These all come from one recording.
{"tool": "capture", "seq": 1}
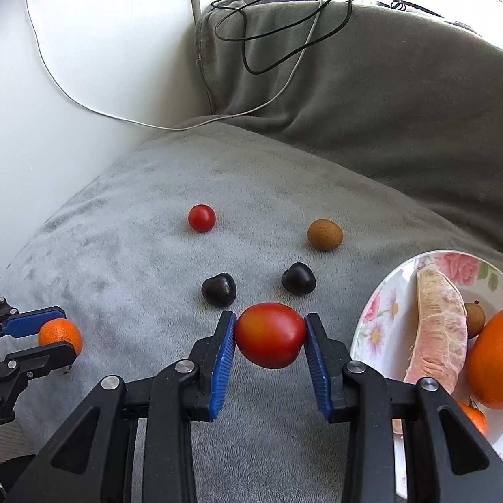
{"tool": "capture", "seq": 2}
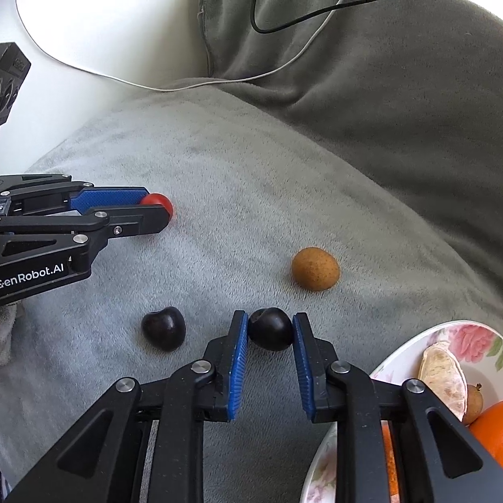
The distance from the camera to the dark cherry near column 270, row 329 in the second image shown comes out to 115 mm.
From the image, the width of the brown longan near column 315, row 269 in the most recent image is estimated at 29 mm.
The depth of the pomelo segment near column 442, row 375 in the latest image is 96 mm.
